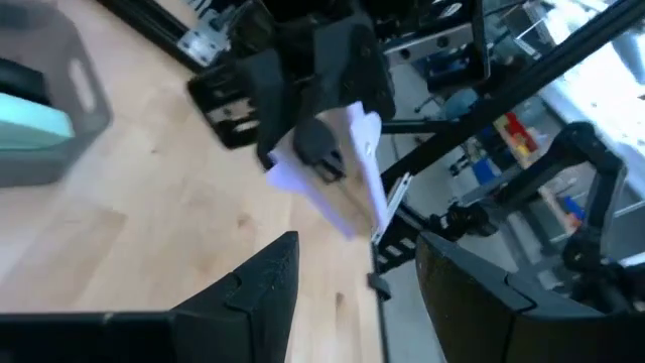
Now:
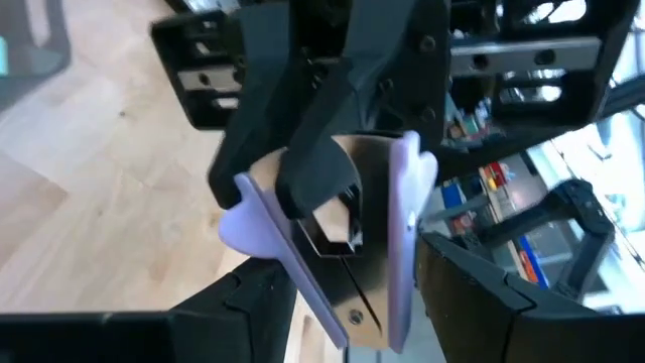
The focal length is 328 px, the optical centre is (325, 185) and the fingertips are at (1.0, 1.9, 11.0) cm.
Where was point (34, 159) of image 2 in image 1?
[99, 196]
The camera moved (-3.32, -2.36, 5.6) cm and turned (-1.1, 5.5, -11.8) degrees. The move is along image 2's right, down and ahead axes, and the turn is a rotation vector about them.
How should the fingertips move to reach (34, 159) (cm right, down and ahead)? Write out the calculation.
Same point in image 1: (99, 196)
Lens distortion: small
With the camera's turn undone = (99, 196) rotated by (1.1, -5.5, 11.8) degrees = (53, 137)
Parallax in y = 137 - 159 = -22 px
Pixels from centre = 137 - 185 = -48 px
Depth = (focal length × move down - pixels from centre × move ahead) / parallax = (328 × (-2.36) - (-48) × 5.6) / (-22) = (-774.08 - (-268.8)) / (-22) = -505.28 / (-22) = 23.0 cm
Right of the camera ≈ -20.7 cm
Down from the camera ≈ -1.8 cm
From the fingertips = (right, down, depth) - fingertips = (-20.7, -1.8, 23.0) - (1.0, 1.9, 11.0) = (-21.7, -3.7, 12.0) cm
Would the fingertips close on that exact spot? no
